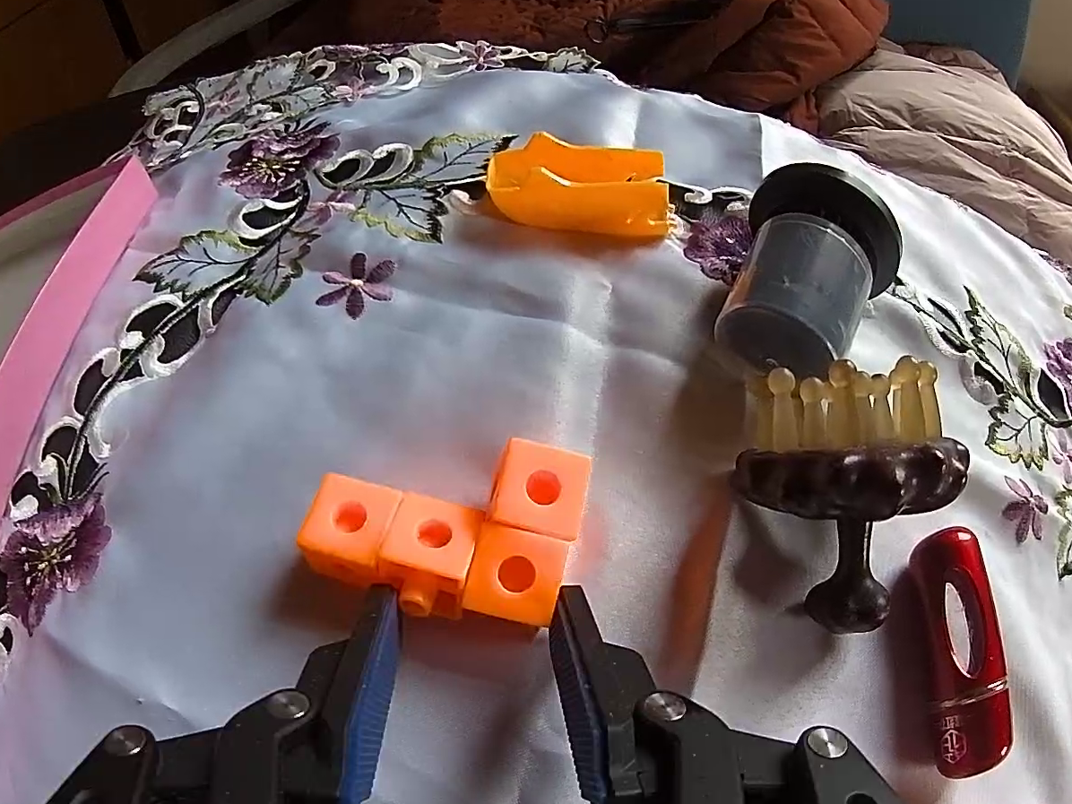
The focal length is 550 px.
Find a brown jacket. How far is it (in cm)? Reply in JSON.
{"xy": [747, 29], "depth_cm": 33.9}
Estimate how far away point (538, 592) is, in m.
0.11
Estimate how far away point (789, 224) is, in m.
0.14
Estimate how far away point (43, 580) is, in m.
0.14
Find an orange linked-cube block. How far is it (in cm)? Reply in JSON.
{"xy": [539, 490], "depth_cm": 12.1}
